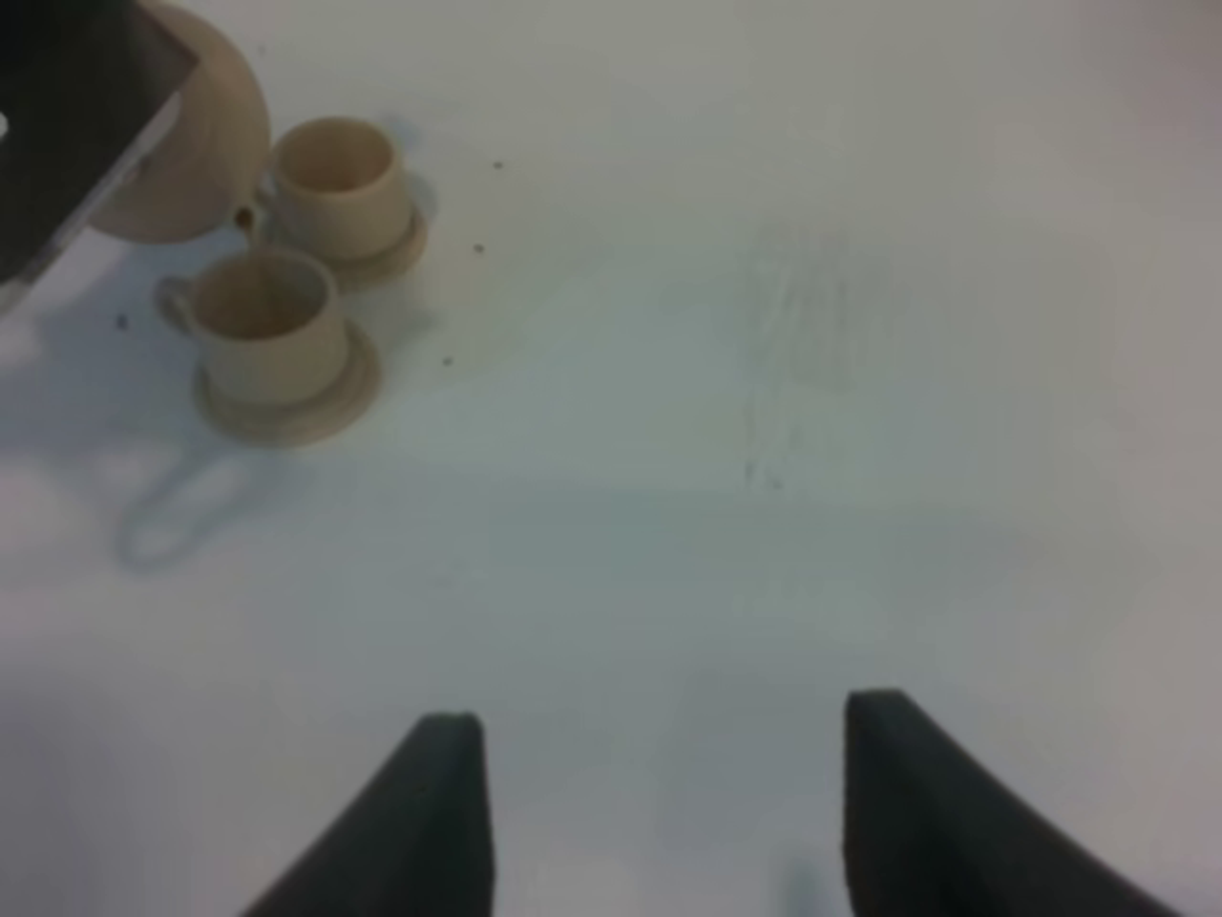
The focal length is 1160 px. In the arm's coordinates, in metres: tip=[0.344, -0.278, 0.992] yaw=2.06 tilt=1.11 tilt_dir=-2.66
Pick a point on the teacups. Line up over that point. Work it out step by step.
Teacups: pixel (266, 321)
Where the gripper would land: below the picture
Gap right in the picture ≈ -0.125 m
Gap up in the picture ≈ 0.293 m
Picture right, in the arm's axes = (cos(yaw), sin(yaw)) = (cos(2.06), sin(2.06)) = (-0.470, 0.883)
Picture up, in the arm's axes = (-sin(yaw), cos(yaw)) = (-0.883, -0.470)
Move = gap right · picture right + gap up · picture up = -0.125 · (-0.470, 0.883) + 0.293 · (-0.883, -0.470) = (-0.200, -0.248) m
Target = tip + move = (0.344, -0.278) + (-0.200, -0.248) = (0.144, -0.526) m
Length of the move = √((-0.200)² + (-0.248)²) = 0.319 m
Lined up to begin with (within 0.02 m)? 0.319 ≥ 0.02, so no
